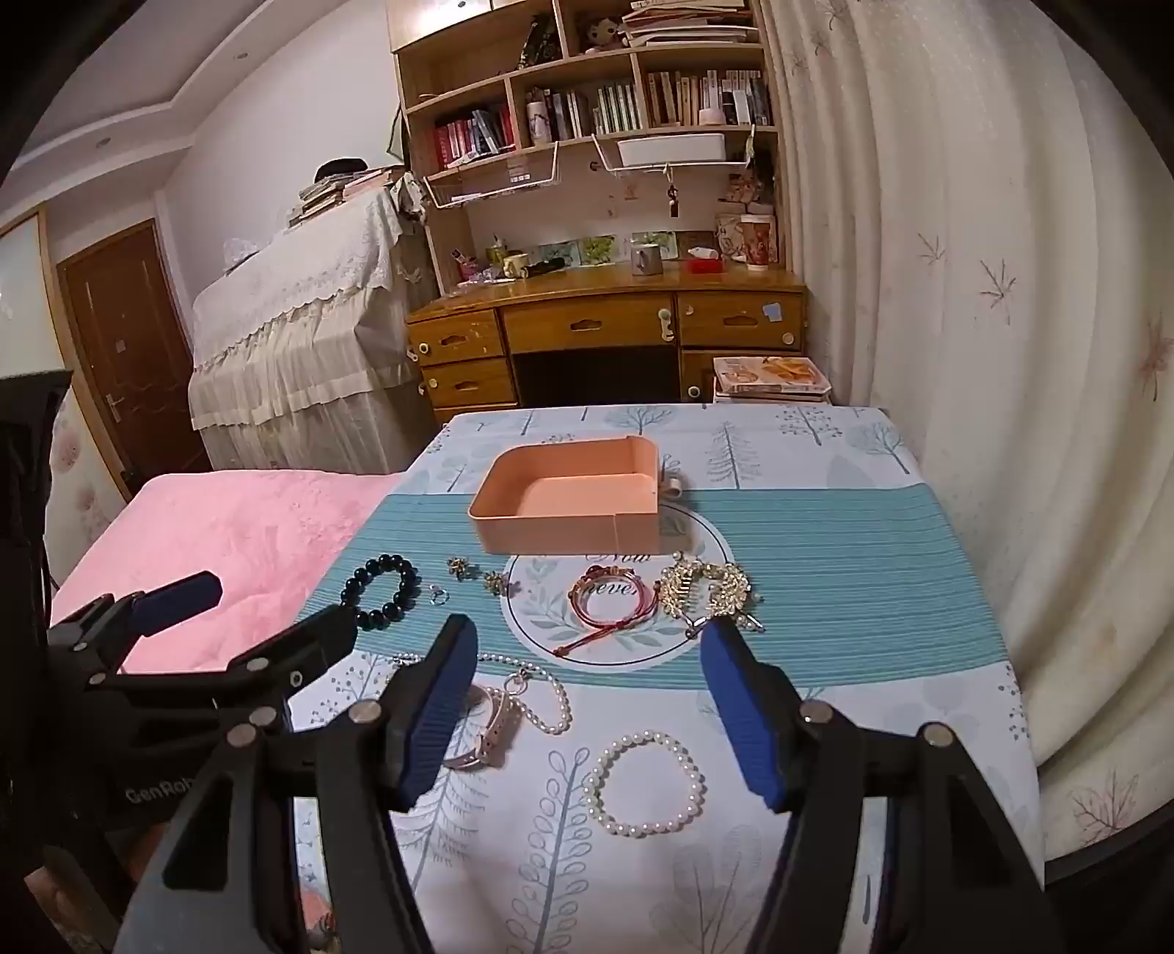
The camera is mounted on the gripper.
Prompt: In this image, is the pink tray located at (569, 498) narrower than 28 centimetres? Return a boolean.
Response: True

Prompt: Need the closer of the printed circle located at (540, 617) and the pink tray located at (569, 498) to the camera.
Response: The printed circle.

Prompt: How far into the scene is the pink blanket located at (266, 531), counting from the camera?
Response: Roughly 77.7 centimetres.

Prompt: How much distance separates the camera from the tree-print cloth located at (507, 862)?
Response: Roughly 21.3 centimetres.

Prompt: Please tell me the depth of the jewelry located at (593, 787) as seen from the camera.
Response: Roughly 25.1 centimetres.

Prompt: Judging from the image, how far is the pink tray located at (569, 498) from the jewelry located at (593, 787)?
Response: Roughly 30.3 centimetres.

